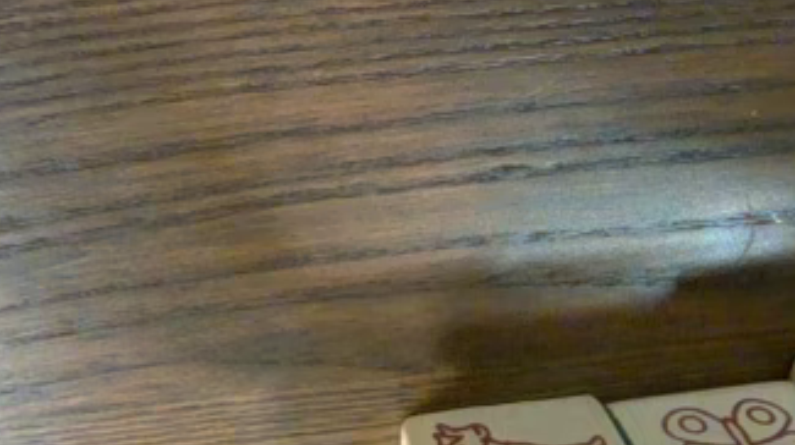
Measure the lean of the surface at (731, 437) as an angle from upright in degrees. 3
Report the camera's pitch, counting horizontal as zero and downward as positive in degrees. 61
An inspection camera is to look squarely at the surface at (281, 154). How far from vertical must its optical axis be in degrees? 0
